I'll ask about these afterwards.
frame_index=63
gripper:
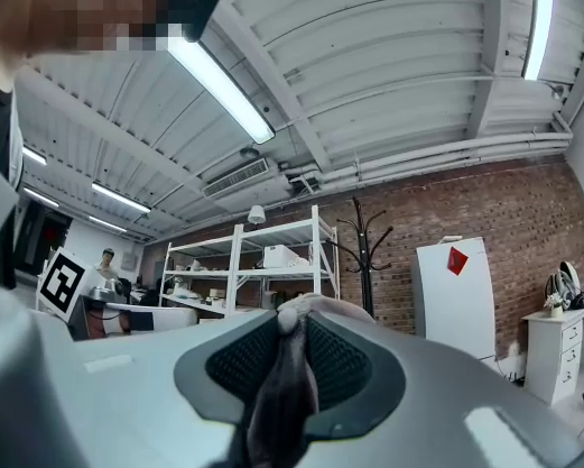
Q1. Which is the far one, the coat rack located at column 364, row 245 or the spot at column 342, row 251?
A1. Farther: the spot at column 342, row 251

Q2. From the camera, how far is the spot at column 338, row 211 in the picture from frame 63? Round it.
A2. Roughly 2.1 meters.

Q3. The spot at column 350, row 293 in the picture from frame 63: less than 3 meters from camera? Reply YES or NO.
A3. YES

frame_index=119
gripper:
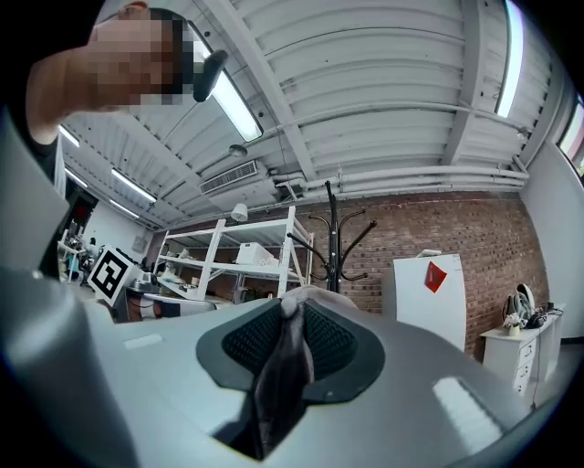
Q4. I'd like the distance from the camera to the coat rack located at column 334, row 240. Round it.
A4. It's roughly 0.6 meters from the lens.

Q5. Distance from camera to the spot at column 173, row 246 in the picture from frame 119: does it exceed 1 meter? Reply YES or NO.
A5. YES

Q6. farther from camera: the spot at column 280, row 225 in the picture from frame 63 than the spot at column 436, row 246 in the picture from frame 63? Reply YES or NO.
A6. YES

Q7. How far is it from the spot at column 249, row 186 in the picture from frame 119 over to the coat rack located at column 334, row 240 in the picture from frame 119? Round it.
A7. It's about 1.6 meters.

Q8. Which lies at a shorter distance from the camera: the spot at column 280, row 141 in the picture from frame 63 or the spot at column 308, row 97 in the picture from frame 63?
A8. The spot at column 308, row 97 in the picture from frame 63 is nearer.

